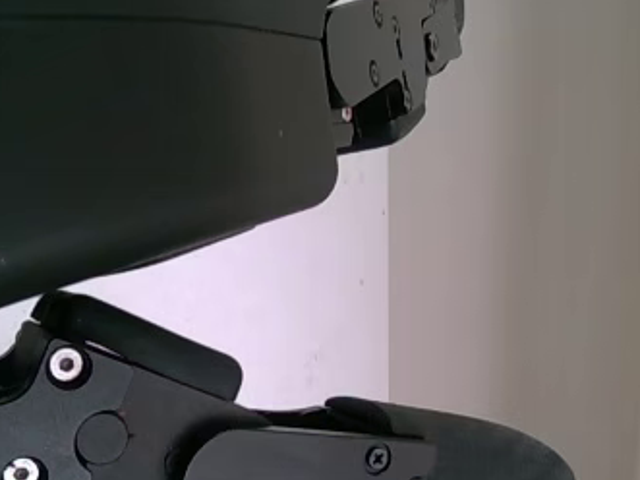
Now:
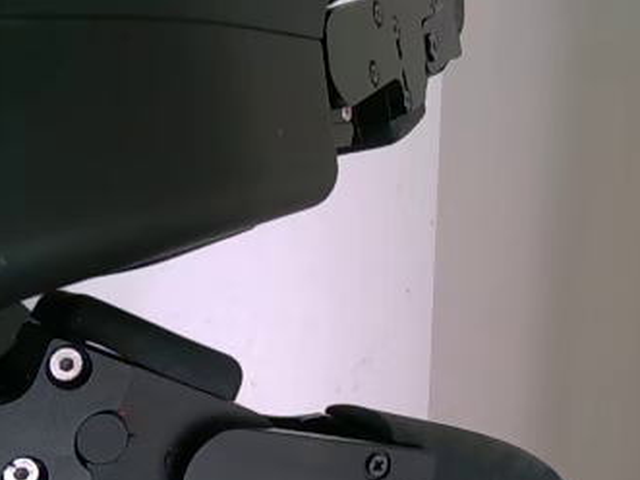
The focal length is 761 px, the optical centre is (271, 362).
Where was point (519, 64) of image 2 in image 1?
[464, 47]
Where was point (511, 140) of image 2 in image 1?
[459, 124]
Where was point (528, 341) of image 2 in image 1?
[485, 329]
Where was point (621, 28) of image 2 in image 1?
[565, 6]
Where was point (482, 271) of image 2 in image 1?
[436, 259]
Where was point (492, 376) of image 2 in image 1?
[450, 366]
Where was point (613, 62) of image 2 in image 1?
[558, 41]
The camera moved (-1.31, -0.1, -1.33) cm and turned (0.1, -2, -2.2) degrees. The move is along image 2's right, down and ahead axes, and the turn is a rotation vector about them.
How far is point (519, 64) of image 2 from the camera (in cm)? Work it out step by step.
Match in image 1: (464, 47)
Lens distortion: small
Without the rotation = (464, 47) rotated by (-0.1, 2, 2.2) degrees = (504, 54)
Parallax in x = 504 - 519 = -15 px
Pixels from centre = 504 - 271 = 233 px
Depth = (focal length · move right - pixels from centre · move ahead) / parallax = (761 · (-1.31) - 233 · (-1.33)) / (-15) = (-996.91 - (-309.89)) / (-15) = -687.02 / (-15) = 45.8 cm
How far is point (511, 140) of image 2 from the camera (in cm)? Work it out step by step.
Match in image 1: (459, 124)
Lens distortion: small
Without the rotation = (459, 124) rotated by (-0.1, 2, 2.2) degrees = (496, 131)
Parallax in x = 496 - 511 = -15 px
Pixels from centre = 496 - 271 = 225 px
Depth = (focal length · move right - pixels from centre · move ahead) / parallax = (761 · (-1.31) - 225 · (-1.33)) / (-15) = (-996.91 - (-299.25)) / (-15) = -697.66 / (-15) = 46.5 cm
